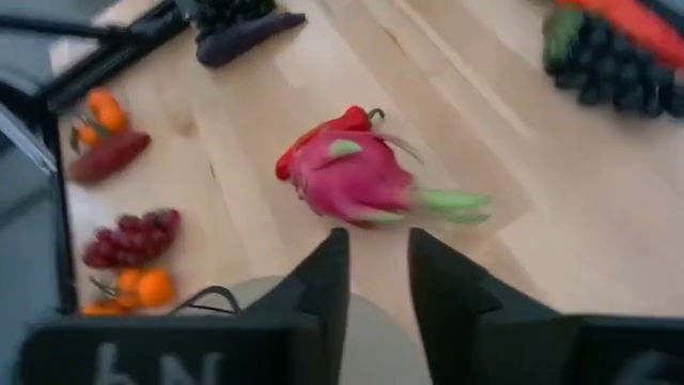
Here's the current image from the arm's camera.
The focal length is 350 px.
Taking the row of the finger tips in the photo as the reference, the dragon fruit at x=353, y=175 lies above it.
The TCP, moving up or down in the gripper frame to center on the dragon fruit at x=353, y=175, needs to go 4.0 centimeters down.
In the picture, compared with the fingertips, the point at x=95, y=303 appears lower.
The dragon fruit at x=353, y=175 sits 20.4 centimeters from the gripper's fingertips.
